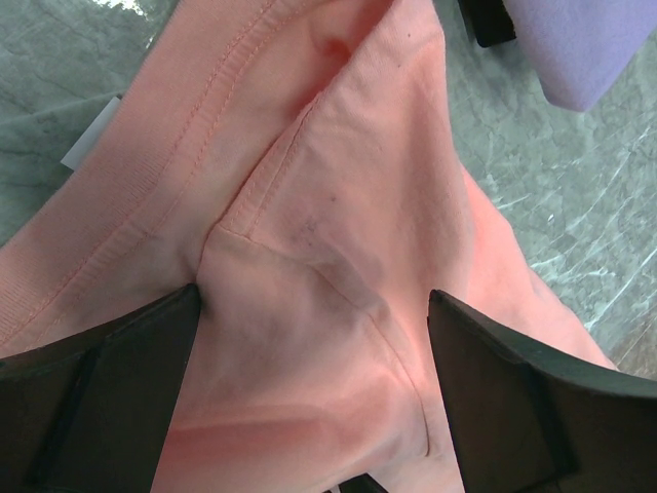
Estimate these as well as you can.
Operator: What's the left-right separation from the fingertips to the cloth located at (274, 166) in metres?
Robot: left: 0.013
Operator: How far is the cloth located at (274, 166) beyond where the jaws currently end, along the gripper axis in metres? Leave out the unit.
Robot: 0.031
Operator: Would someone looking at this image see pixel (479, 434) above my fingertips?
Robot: no
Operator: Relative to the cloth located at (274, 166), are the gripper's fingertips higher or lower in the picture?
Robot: lower
